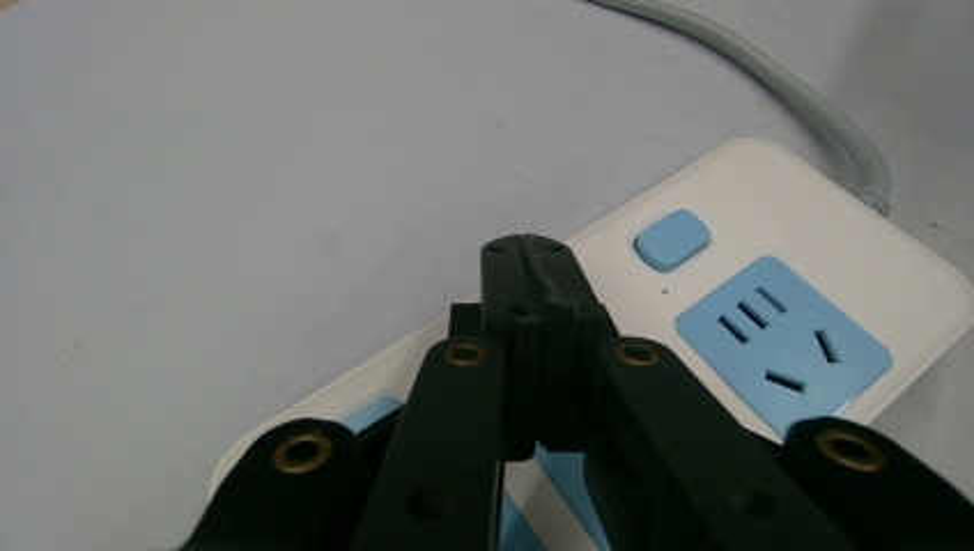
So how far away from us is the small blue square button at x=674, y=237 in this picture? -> 11.8 centimeters
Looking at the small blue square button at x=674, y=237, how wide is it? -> 1.1 centimeters
